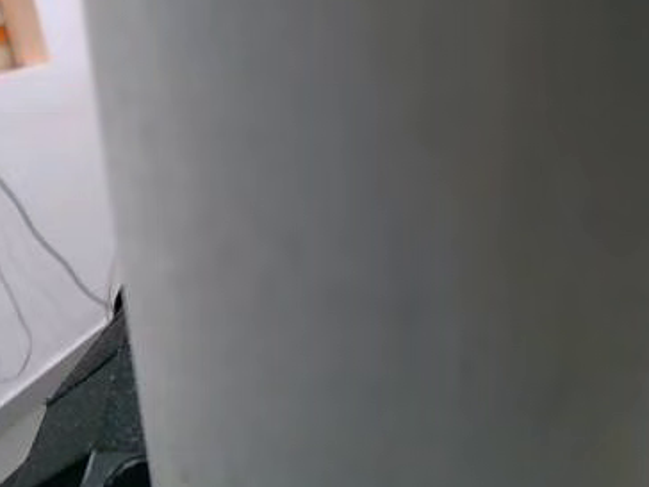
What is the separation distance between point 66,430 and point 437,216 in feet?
0.15

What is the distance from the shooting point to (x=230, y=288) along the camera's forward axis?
0.05m

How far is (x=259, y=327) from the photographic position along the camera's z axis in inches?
2.13

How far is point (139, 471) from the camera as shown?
0.223 feet

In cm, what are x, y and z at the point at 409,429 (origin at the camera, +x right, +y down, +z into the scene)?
(0.6, 1.4, 5.6)

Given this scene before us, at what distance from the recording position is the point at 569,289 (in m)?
0.05

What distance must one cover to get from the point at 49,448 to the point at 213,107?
0.137 ft

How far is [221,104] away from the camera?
0.155 ft

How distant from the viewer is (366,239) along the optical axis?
0.05 metres

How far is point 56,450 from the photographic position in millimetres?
70

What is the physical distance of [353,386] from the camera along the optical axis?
0.06 metres

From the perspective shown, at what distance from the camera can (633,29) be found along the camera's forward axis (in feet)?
0.14

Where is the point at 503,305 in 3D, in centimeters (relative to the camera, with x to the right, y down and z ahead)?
(1.2, 0.4, 5.1)

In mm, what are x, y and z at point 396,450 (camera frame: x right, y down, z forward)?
(5, 15, 57)

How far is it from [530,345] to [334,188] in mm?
18

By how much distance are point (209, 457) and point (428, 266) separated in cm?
2.6
